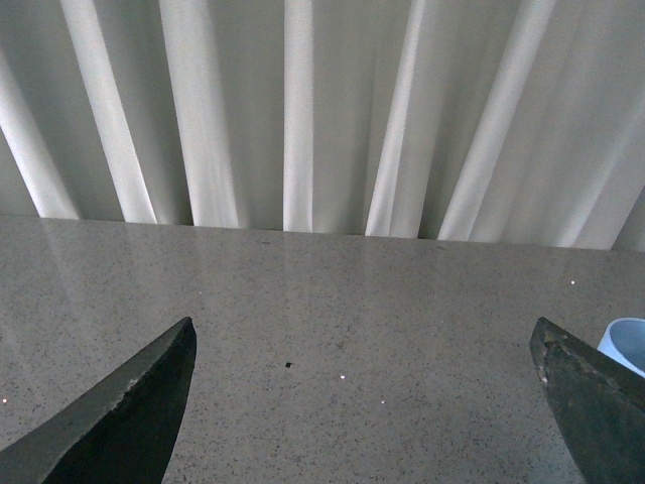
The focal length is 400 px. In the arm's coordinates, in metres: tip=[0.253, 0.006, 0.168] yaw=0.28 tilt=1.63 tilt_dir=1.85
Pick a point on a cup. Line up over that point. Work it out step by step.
Cup: pixel (623, 338)
Going straight down, the gripper lands: below the picture
Offset right in the picture ≈ 0.268 m
Offset up in the picture ≈ 0.204 m
Picture right, in the arm's axes = (cos(yaw), sin(yaw)) = (cos(0.28), sin(0.28)) = (0.961, 0.276)
Picture up, in the arm's axes = (-sin(yaw), cos(yaw)) = (-0.276, 0.961)
Move = offset right × picture right + offset up × picture up = 0.268 × (0.961, 0.276) + 0.204 × (-0.276, 0.961) = (0.201, 0.270) m
New position = tip + move = (0.253, 0.006) + (0.201, 0.270) = (0.454, 0.276) m
Distance to move = √(0.201² + 0.270²) = 0.337 m
Lined up before moving (within 0.02 m)? 0.337 ≥ 0.02, so no
